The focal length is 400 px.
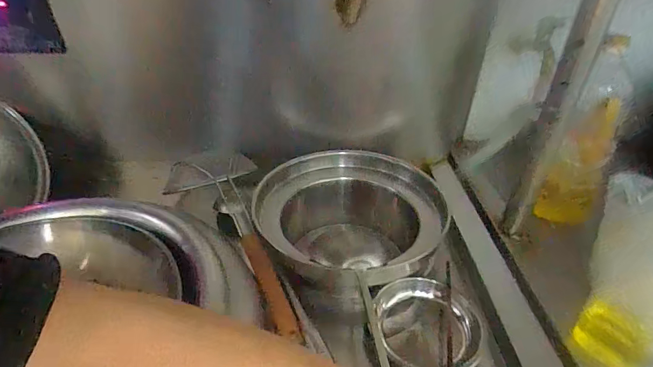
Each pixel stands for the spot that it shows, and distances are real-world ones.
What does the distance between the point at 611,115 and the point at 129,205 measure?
701 millimetres

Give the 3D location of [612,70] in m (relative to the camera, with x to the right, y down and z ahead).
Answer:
(0.395, -0.156, 0.552)

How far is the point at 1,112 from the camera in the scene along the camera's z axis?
667 mm

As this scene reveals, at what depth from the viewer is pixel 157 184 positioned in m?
0.871

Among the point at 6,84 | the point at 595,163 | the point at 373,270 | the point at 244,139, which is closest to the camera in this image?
the point at 373,270

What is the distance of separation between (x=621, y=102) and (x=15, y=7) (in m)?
0.889

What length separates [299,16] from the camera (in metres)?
0.680

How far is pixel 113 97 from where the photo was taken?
29.10 inches

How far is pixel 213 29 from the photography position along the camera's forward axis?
61.6 cm

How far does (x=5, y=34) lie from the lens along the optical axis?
0.619 metres

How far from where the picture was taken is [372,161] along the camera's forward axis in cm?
73.6

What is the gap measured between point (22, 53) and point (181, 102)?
0.253 m

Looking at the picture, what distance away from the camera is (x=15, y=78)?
67.7 centimetres

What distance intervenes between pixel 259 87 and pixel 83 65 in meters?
0.315

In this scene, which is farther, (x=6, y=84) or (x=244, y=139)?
(x=244, y=139)

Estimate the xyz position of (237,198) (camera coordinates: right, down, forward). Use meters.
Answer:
(-0.152, 0.025, 0.683)

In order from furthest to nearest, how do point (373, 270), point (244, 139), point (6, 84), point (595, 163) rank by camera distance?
1. point (244, 139)
2. point (6, 84)
3. point (595, 163)
4. point (373, 270)

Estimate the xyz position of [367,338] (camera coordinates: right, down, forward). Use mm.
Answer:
(56, 211, 546)

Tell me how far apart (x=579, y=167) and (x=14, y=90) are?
3.068 ft

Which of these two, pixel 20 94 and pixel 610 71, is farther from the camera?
pixel 20 94

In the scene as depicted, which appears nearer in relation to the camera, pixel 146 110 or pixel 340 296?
pixel 340 296

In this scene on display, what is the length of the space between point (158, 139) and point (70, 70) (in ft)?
0.617

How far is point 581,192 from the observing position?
0.603 meters
